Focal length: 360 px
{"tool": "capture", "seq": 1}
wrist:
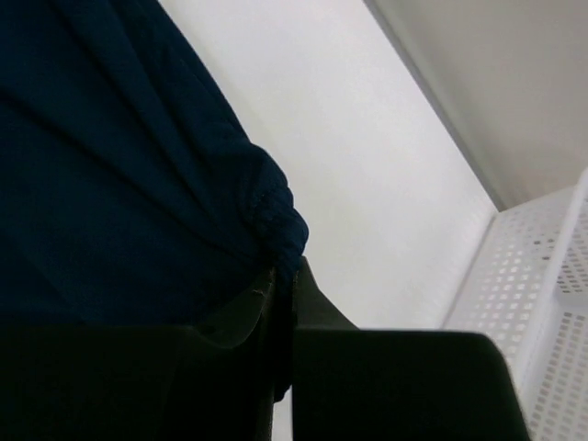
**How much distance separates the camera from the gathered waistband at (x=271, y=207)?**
0.160 m

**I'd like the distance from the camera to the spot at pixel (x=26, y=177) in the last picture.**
0.165 m

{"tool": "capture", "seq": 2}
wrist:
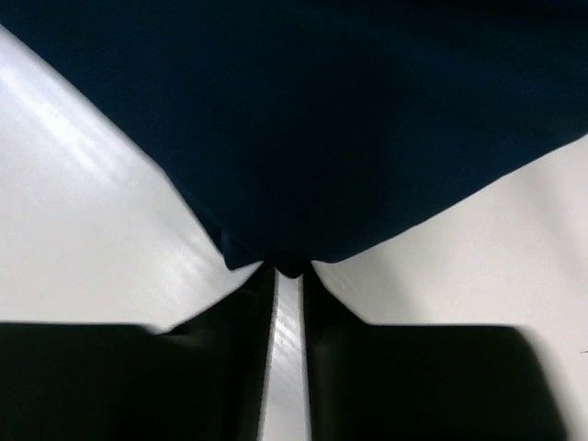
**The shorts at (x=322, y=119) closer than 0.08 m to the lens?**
nope

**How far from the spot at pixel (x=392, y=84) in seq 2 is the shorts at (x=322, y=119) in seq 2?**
0.029 m

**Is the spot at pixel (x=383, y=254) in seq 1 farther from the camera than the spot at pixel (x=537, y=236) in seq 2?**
yep

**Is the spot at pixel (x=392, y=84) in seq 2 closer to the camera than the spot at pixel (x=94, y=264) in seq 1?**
yep

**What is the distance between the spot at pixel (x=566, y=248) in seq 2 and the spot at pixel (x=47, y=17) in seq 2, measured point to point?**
0.231 m

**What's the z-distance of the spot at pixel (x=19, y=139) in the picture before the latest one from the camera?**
0.166 m

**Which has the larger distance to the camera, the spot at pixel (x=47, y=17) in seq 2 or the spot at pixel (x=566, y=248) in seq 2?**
the spot at pixel (x=566, y=248) in seq 2

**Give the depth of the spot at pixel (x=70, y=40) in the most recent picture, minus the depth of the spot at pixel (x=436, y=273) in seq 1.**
-0.254 m

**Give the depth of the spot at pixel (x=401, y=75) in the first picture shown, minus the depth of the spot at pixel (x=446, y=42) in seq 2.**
0.225 m

